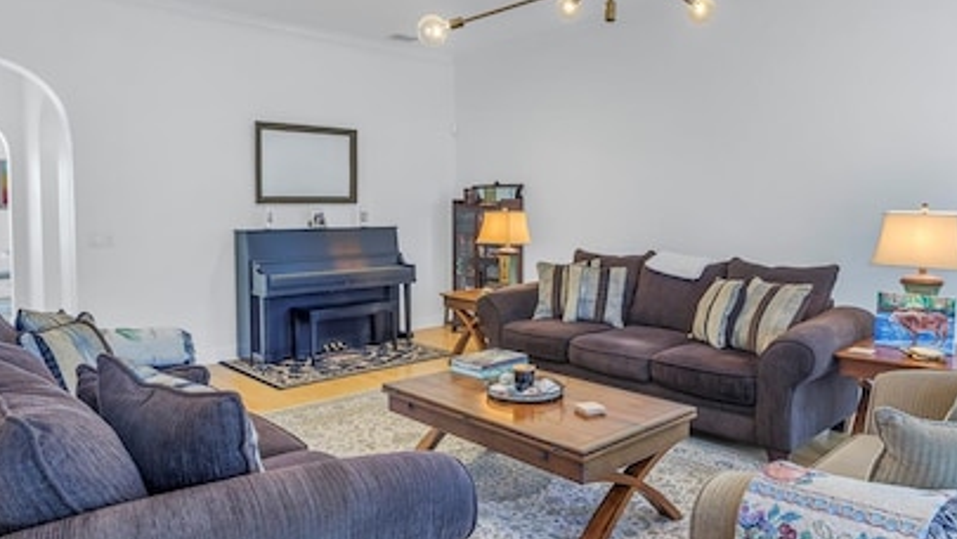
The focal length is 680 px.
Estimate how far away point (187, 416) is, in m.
1.440
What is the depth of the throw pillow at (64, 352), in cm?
252.7
